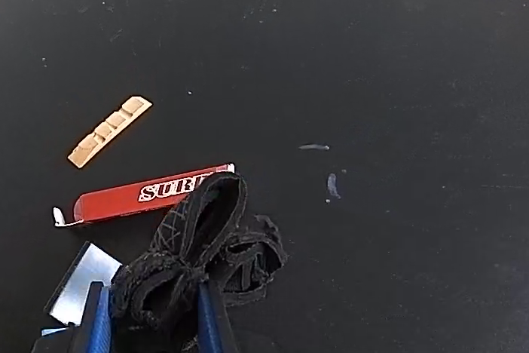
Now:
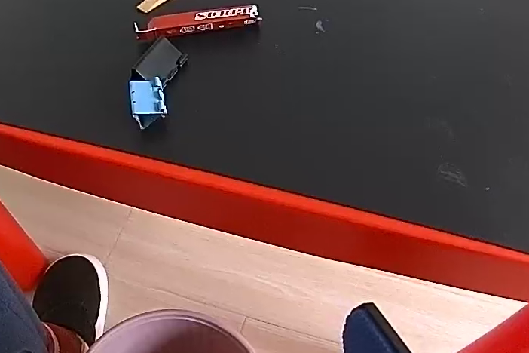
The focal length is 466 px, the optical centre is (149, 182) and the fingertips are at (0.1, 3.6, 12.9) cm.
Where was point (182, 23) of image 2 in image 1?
[122, 209]
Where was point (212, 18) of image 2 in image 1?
[165, 196]
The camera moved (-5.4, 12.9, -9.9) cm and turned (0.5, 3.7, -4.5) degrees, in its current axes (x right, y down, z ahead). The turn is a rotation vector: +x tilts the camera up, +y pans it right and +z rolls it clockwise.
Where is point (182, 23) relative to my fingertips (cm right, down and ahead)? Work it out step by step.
Match in image 1: (122, 209)
Lens distortion: small
Without the rotation = (122, 209) rotated by (-0.5, -3.7, 4.5) degrees = (89, 210)
Parallax in y = 210 − 23 = 187 px
Pixels from centre = 210 − 182 = 28 px
Depth = (focal length × move down − pixels from centre × move ahead) ÷ parallax = (466 × 12.9 − 28 × (-9.9)) ÷ 187 = (6011.4 − (-277.2)) ÷ 187 = 6288.6 ÷ 187 = 33.6 cm
Right of the camera ≈ 2.5 cm
Down from the camera ≈ -12.0 cm
Offset = (right, down, depth) − fingertips = (2.5, -12.0, 33.6) − (0.1, 3.6, 12.9) = (2.4, -15.6, 20.7) cm
Between the fingers? no
